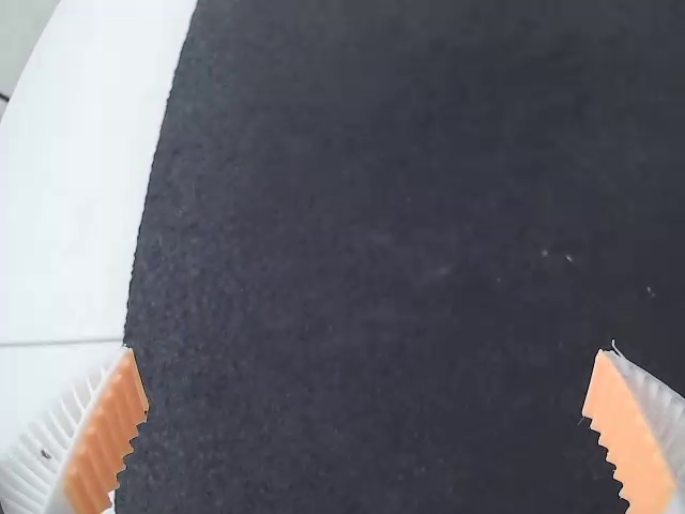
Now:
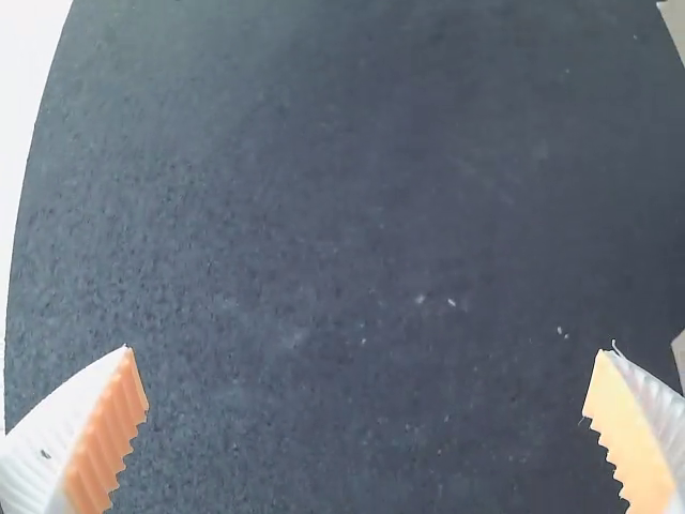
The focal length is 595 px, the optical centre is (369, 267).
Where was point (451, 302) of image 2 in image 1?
[568, 258]
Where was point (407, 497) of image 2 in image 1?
[526, 409]
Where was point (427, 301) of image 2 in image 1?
[550, 254]
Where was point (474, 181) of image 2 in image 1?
[587, 169]
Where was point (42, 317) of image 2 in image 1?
[185, 236]
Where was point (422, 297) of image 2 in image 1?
[545, 251]
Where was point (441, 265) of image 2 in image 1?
[561, 228]
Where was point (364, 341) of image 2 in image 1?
[499, 279]
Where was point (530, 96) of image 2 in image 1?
[630, 111]
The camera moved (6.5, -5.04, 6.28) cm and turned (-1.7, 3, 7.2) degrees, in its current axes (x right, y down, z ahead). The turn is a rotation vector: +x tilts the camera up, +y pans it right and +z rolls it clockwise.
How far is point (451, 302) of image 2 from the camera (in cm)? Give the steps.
Match in image 1: (568, 258)
Lens distortion: too large to triangulate
Depth ~ 30.9 cm
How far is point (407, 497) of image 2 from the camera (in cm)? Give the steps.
Match in image 1: (526, 409)
Lens distortion: too large to triangulate
Depth ~ 26.9 cm
